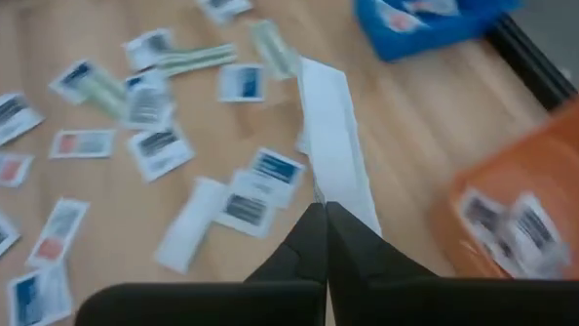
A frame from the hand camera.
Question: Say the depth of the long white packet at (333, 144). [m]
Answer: Around 0.118 metres

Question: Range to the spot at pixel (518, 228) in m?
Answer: Around 0.269 metres

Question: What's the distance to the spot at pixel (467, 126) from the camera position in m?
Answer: Around 0.332 metres

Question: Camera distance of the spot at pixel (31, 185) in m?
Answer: Around 0.316 metres

